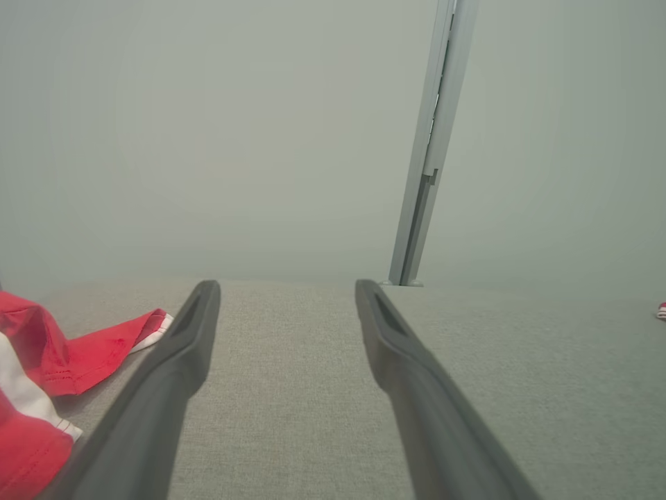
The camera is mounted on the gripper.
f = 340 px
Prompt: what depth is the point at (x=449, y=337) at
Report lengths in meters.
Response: 0.382 m

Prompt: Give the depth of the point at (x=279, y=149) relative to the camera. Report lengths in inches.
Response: 27.0 in

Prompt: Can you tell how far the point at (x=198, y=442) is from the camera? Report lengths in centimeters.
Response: 22.3 cm

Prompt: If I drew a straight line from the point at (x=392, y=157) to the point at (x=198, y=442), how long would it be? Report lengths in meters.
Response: 0.634 m

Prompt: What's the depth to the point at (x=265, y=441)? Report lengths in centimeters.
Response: 23.1 cm

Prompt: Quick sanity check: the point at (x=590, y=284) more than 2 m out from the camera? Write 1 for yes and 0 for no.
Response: 0

